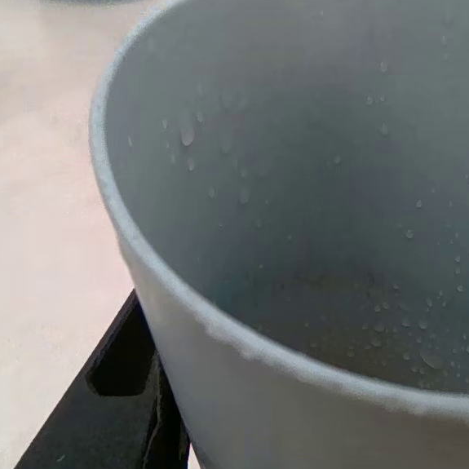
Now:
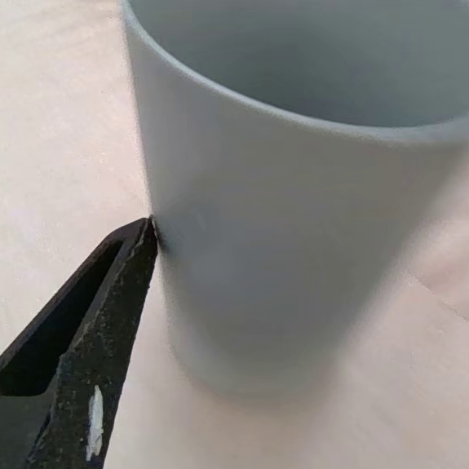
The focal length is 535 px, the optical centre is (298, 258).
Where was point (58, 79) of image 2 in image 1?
[116, 255]
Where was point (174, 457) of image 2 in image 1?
out of view
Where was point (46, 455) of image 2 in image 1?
on the gripper
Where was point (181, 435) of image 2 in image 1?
out of view
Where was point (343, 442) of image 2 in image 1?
out of view
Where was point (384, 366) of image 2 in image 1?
out of view
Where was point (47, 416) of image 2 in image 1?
on the gripper
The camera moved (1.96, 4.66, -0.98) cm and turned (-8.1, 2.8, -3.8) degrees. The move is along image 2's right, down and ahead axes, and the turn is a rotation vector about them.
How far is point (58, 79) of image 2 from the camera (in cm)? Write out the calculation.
In image 1: (116, 255)
Lens distortion: small
Without the rotation = (116, 255) rotated by (8.1, -2.8, 3.8) degrees = (87, 165)
Shift in y = 165 − 79 = 86 px
Pixels from centre = 165 − 258 = -93 px
Depth = (focal length × move down − pixels from centre × move ahead) ÷ shift = (535 × 4.66 − (-93) × (-0.98)) ÷ 86 = (2493.1 − 91.14) ÷ 86 = 2401.96 ÷ 86 = 27.9 cm
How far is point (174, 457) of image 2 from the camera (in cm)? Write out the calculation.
In image 1: out of view, so can't triangulate
Depth ≈ 16.2 cm
